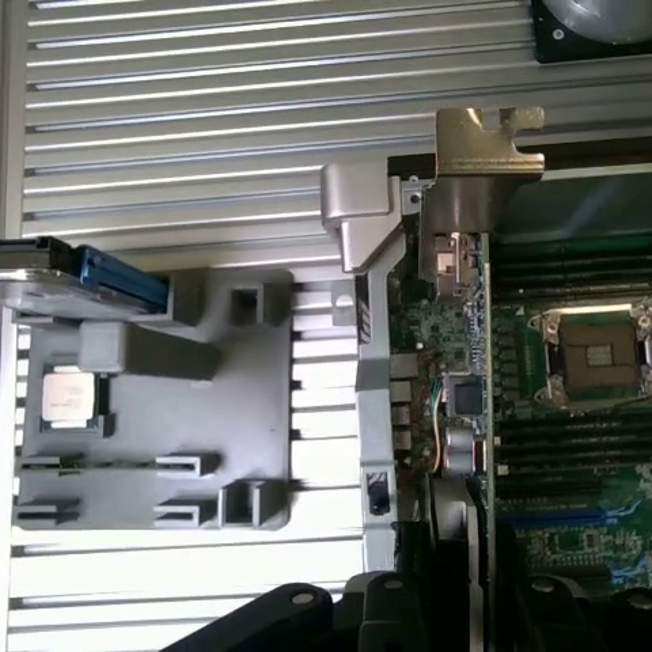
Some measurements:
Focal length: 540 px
What's the minimum gripper opening that fits around the grey parts tray? Round it. Tell me briefly.
21 cm
